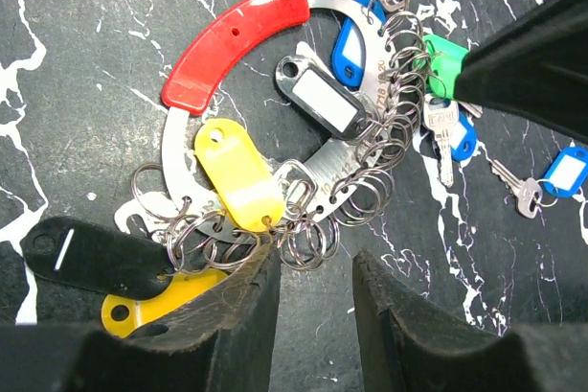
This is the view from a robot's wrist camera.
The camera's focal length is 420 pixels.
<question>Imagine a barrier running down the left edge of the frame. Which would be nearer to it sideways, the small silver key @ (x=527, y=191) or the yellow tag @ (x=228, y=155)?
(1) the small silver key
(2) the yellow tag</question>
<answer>2</answer>
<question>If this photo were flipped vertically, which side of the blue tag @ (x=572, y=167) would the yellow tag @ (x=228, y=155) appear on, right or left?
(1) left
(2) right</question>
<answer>1</answer>
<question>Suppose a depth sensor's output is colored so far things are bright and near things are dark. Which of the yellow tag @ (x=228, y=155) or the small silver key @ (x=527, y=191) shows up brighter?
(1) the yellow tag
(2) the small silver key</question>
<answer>2</answer>
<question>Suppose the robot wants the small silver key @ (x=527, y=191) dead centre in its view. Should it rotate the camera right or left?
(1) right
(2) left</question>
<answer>1</answer>
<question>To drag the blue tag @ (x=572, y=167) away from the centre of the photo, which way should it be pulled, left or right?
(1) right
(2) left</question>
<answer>1</answer>
